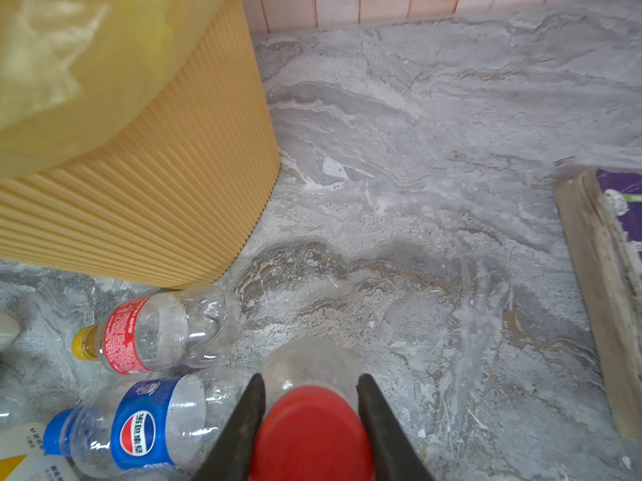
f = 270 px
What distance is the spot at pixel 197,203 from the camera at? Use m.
0.185 m
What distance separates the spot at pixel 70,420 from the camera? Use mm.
203 mm
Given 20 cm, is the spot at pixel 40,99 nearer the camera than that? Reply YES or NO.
YES
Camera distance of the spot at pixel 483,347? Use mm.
238 mm
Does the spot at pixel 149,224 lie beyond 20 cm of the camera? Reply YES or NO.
NO
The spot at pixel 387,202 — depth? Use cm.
28.7 cm
